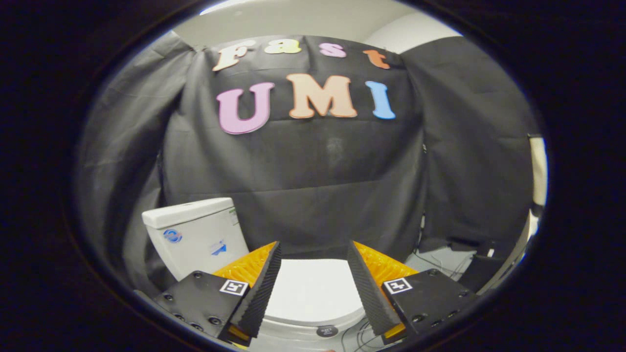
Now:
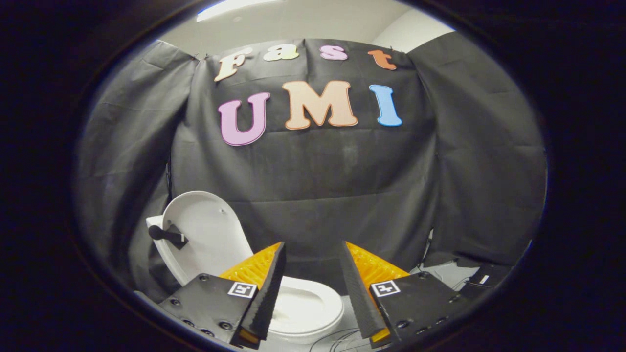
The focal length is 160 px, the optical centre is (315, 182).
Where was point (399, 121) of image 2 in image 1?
[392, 115]
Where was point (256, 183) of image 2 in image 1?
[257, 171]
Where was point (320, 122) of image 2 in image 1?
[322, 112]
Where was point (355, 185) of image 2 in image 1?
[354, 173]
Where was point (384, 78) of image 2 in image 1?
[378, 76]
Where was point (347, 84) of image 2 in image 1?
[347, 79]
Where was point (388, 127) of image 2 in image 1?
[383, 120]
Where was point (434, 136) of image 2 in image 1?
[422, 129]
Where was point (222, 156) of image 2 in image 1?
[220, 145]
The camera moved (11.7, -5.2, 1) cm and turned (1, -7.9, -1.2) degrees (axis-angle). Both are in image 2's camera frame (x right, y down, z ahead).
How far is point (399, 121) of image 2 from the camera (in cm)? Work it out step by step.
Same point in image 1: (392, 115)
Lens distortion: too large to triangulate
Depth by eye ≈ 70.7 cm
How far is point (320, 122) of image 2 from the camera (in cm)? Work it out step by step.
Same point in image 1: (322, 112)
Lens distortion: too large to triangulate
Depth by eye ≈ 68.8 cm
